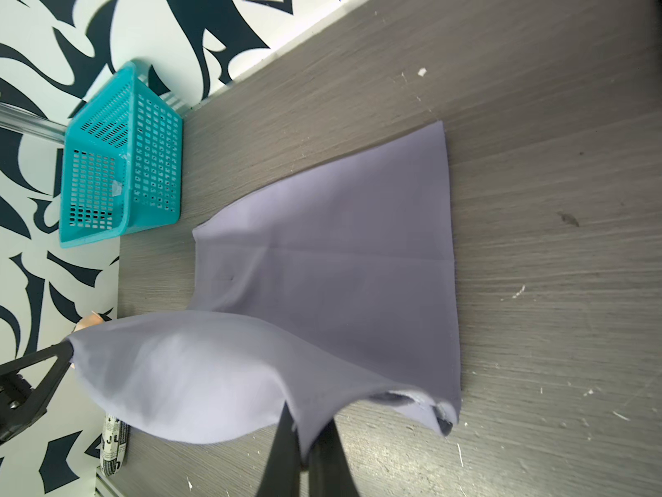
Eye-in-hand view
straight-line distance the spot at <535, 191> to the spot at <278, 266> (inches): 11
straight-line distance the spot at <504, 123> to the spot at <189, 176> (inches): 19
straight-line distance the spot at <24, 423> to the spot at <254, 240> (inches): 12
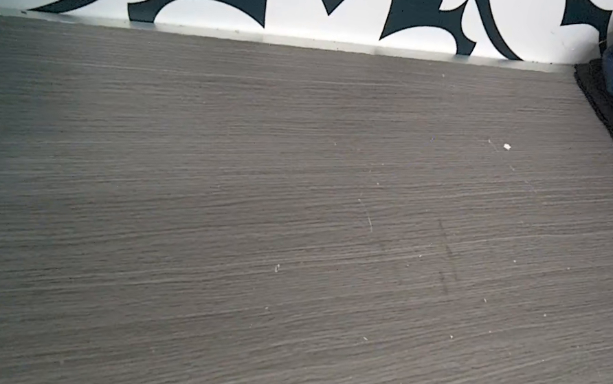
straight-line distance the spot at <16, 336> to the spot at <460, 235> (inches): 12
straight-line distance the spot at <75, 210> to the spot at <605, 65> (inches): 21
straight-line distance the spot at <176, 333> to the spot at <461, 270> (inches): 8
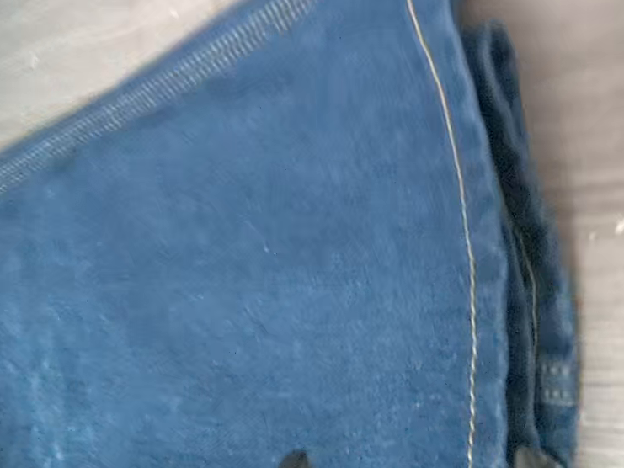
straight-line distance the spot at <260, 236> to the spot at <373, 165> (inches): 2
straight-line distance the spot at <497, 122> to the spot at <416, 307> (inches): 2
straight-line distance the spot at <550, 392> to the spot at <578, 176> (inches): 2
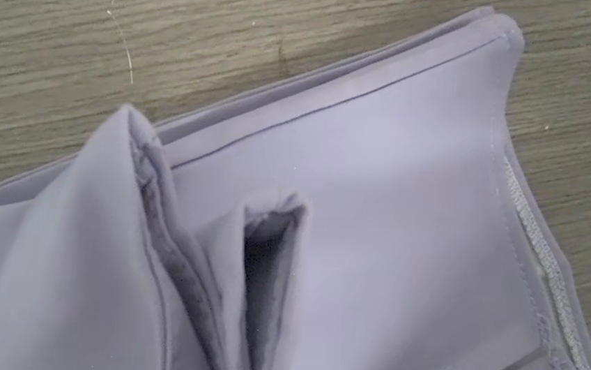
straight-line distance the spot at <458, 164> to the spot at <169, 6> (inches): 5
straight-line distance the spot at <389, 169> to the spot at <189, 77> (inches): 4
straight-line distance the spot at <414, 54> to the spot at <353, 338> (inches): 4
